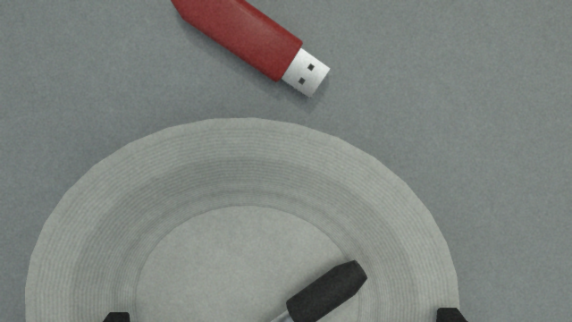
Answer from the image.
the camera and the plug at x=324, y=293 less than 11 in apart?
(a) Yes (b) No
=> a
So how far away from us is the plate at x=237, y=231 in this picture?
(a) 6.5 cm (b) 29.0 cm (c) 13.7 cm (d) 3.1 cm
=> c
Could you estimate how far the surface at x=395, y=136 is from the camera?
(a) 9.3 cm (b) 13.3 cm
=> b
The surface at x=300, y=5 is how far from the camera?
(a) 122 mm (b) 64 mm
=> a
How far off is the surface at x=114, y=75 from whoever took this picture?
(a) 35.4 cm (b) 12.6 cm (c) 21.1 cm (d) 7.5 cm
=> b
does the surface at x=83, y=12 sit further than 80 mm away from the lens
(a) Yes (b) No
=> a
